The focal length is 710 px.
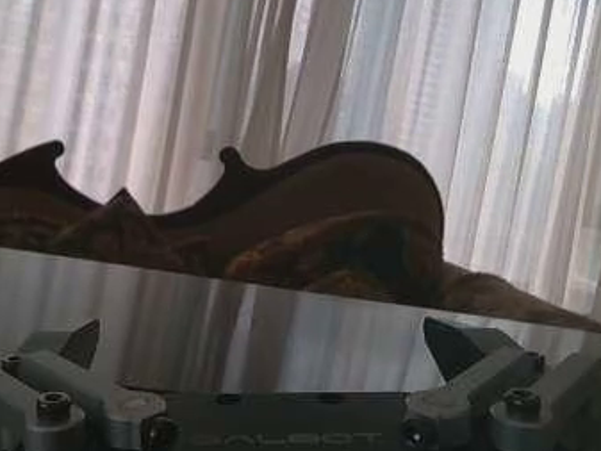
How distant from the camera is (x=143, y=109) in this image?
106.49 inches

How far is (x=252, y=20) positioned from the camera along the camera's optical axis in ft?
9.13

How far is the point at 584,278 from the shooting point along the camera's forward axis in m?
3.50

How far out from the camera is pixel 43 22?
2526mm

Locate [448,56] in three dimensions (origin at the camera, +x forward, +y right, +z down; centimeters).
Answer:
(309.8, 64.1, -74.3)

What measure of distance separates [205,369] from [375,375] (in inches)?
7.18

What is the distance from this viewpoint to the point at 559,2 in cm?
322.6

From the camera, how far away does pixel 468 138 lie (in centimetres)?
319.1

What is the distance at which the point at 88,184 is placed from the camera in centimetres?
266.7

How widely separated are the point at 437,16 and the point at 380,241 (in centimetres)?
135.8

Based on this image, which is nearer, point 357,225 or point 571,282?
point 357,225

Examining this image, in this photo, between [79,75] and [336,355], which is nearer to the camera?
[336,355]

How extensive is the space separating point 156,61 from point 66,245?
114.2cm

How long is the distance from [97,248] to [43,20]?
118.9 cm

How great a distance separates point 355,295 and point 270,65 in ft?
4.01

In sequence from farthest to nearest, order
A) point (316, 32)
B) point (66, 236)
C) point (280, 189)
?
point (316, 32) → point (280, 189) → point (66, 236)

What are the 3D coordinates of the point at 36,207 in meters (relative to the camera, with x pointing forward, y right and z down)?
(2.044, -0.791, -0.052)

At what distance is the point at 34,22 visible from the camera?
2.52 meters

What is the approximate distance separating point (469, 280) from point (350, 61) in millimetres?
1201

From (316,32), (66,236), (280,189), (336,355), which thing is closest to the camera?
(336,355)

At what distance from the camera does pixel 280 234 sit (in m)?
2.26

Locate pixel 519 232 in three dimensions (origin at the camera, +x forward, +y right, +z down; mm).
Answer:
(3357, 998, 26)
